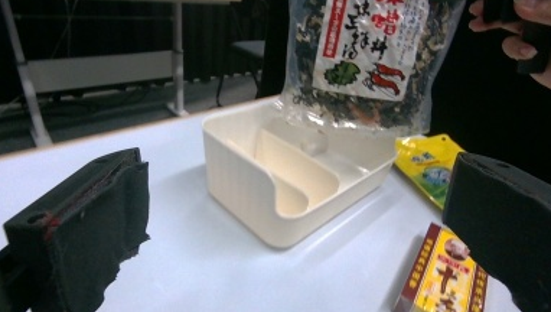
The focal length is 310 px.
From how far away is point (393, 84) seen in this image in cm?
32.7

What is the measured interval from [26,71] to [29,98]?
0.129 metres

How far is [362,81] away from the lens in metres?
0.325

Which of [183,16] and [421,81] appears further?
[183,16]

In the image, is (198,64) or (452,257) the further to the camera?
(198,64)

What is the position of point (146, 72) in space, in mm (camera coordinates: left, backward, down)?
(735, -1749, -472)

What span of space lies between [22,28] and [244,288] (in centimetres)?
184.1

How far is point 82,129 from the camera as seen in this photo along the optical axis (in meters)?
1.664

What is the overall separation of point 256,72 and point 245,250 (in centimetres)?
256.6

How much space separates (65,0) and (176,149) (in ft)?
5.252

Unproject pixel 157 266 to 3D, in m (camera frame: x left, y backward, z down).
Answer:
(0.105, -0.277, 0.099)

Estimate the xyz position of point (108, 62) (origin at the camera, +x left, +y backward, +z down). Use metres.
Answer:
(0.868, -1.591, -0.485)

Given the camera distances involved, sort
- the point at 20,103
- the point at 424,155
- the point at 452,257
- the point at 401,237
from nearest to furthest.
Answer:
the point at 452,257, the point at 401,237, the point at 424,155, the point at 20,103

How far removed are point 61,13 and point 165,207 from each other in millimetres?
1716

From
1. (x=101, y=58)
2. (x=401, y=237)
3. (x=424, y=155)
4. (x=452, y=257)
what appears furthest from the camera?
(x=101, y=58)

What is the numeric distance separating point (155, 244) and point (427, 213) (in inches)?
12.81

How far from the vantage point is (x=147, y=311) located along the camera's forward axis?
0.790ft

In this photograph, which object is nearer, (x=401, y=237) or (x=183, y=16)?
(x=401, y=237)

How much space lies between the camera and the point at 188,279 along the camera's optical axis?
0.886 feet

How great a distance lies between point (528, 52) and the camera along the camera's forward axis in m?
0.295

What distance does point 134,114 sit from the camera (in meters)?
1.895

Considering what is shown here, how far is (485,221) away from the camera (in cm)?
7.1

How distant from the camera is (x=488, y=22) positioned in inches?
12.50
